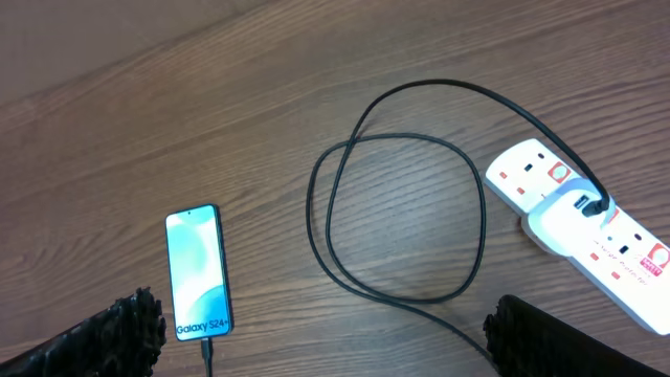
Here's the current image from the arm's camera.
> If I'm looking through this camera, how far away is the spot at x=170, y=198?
17.9 inches
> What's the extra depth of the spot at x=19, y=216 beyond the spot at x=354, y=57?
3.1 inches
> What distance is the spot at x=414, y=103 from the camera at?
15.8 inches
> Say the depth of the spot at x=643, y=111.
13.6 inches
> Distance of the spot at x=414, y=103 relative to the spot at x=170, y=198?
13.3 inches
